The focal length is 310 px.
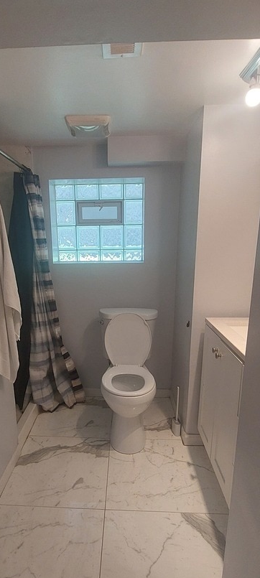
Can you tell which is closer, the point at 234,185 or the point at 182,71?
the point at 182,71

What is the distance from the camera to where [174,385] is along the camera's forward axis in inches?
98.4

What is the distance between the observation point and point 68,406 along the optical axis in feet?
7.90

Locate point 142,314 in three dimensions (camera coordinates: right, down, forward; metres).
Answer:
(0.09, 0.20, 2.28)

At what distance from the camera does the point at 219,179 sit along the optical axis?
1.80 meters

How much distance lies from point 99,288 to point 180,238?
72 cm

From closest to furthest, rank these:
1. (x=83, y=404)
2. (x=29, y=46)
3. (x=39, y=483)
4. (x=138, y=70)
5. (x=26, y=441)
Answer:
(x=29, y=46)
(x=138, y=70)
(x=39, y=483)
(x=26, y=441)
(x=83, y=404)

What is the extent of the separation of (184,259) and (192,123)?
0.81 metres

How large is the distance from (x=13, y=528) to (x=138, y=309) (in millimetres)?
1555

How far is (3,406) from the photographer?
5.37 ft

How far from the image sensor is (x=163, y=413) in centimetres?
239

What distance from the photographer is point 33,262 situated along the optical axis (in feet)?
7.36

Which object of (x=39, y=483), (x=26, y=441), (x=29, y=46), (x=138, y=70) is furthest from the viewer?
(x=26, y=441)

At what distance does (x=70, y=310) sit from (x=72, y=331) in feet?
0.58

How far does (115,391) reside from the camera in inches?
71.0

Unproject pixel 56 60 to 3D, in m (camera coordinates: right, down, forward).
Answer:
(-0.28, -0.84, 1.24)

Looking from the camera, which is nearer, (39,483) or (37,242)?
(39,483)

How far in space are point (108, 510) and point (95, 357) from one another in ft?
4.06

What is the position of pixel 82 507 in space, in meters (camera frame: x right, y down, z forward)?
(-0.24, 1.11, 1.48)

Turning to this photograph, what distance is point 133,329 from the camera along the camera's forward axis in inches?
89.6

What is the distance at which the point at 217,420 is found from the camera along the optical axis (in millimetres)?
1533

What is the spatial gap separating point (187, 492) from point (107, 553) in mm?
549

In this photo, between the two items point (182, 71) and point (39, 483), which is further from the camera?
point (39, 483)
